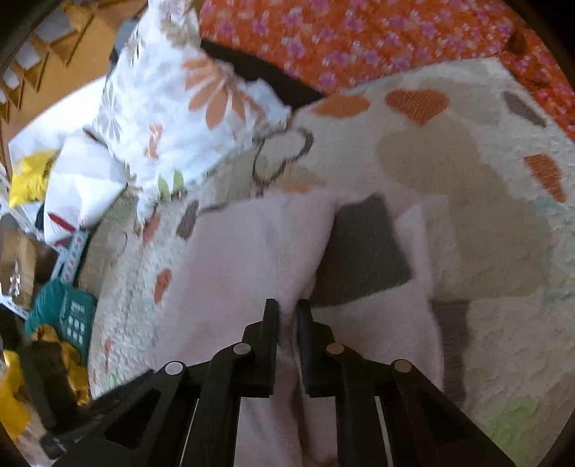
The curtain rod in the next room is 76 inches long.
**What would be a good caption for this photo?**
A black gripper reaches toward dark folded cloth lying on a patterned bedspread.

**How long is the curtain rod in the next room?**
The curtain rod in the next room is 76 inches long.

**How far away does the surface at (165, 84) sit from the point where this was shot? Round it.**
Roughly 25 centimetres.

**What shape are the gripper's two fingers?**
Long and narrow

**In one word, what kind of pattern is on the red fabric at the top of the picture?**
Floral

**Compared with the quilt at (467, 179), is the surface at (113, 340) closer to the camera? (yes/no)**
no

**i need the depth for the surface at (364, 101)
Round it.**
I'd estimate 24 centimetres.

